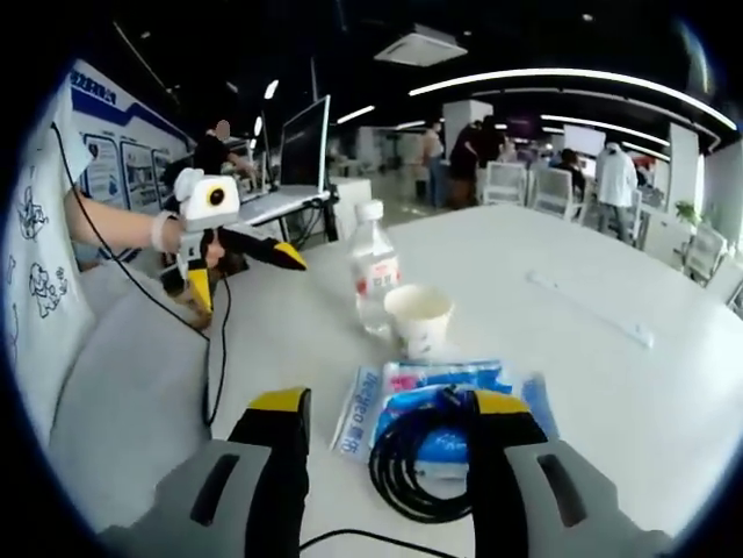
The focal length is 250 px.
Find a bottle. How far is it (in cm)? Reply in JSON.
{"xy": [375, 267], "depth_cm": 28.2}
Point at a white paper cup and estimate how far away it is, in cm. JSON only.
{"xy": [419, 308], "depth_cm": 29.1}
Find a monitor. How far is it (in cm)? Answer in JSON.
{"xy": [305, 133], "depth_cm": 54.0}
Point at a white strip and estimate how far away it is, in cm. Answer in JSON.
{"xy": [367, 109], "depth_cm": 392.5}
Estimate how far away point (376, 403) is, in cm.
21.4
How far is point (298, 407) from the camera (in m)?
0.08
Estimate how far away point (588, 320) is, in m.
0.30
